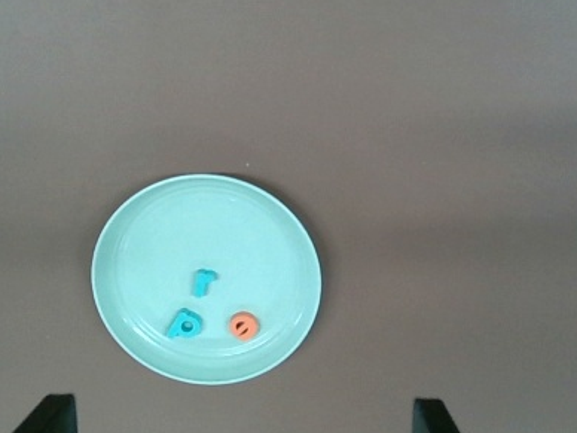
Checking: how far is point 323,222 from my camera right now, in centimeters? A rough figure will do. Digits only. 50
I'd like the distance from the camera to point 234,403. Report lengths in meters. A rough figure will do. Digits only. 0.56
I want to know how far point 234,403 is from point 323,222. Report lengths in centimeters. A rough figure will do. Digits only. 20
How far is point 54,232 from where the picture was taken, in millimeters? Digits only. 511
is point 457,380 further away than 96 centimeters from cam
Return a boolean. False
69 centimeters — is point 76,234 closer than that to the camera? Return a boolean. True
